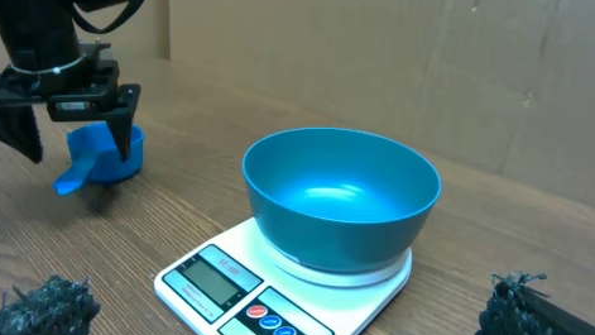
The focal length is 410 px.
The surface at (369, 87) and the surface at (341, 38) are 100mm apart.
The scene depth at the surface at (369, 87) is 700mm.
In the depth comparison of the surface at (430, 266) and the surface at (341, 38), the closer one is the surface at (430, 266).
From where the picture was taken, the surface at (106, 333) is about 304mm away.
Of the surface at (187, 153) and the surface at (278, 1), the more distant from the viewpoint is the surface at (278, 1).
From the lens, the surface at (531, 168) is about 577mm away.
The segment joining the surface at (531, 168) and the surface at (278, 1) has a length of 520mm.
The surface at (106, 333) and the surface at (187, 153) sit about 311mm from each other.
